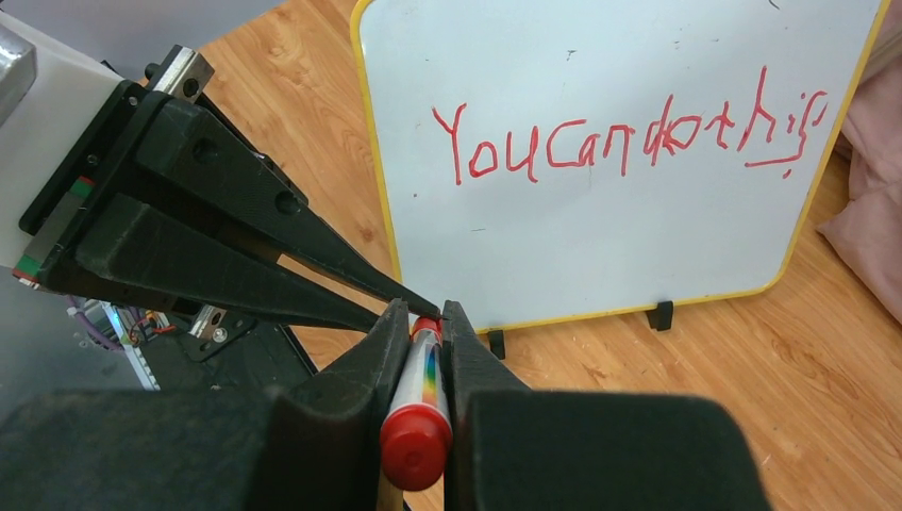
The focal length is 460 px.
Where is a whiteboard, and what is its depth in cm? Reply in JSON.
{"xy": [668, 101], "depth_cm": 31.6}
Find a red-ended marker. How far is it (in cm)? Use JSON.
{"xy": [415, 435], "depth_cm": 6.8}
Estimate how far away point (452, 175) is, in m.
0.329
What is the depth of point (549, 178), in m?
0.338
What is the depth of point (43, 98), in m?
0.111
